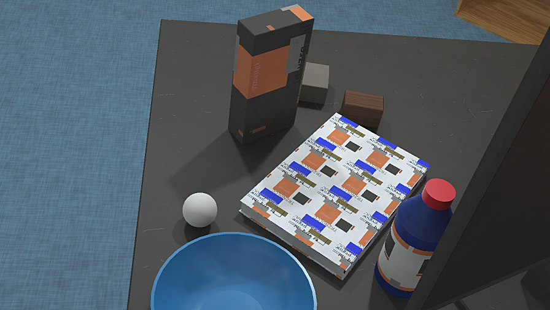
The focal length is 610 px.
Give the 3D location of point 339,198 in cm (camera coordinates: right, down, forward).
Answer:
(7.9, 5.3, 74.6)

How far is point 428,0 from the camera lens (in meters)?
2.515

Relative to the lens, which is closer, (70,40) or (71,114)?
(71,114)

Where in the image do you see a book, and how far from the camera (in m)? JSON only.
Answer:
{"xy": [335, 193], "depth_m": 0.751}

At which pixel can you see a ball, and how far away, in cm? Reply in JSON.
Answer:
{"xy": [199, 210], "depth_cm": 68.7}

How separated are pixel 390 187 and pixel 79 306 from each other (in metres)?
0.881

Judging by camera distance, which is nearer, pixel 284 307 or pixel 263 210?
pixel 284 307

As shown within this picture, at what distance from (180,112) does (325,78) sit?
0.709 feet

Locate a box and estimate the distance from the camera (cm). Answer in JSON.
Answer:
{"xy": [268, 71], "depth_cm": 75.3}

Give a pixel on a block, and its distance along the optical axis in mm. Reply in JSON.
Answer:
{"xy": [363, 108], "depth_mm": 855}

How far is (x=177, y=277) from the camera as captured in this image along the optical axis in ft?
2.080

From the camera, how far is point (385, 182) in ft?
2.543

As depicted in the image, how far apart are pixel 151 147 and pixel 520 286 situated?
478 mm

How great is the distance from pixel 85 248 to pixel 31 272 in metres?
0.130

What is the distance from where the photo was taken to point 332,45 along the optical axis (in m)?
1.010

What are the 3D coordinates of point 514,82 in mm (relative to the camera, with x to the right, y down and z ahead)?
(391, -118, 1000)

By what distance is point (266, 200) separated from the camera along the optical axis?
0.730 meters

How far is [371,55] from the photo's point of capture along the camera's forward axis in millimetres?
1004

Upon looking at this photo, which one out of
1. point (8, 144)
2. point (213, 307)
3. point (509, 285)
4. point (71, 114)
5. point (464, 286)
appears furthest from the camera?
point (71, 114)

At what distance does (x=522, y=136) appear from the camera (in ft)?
1.207

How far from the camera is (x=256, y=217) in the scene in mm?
726
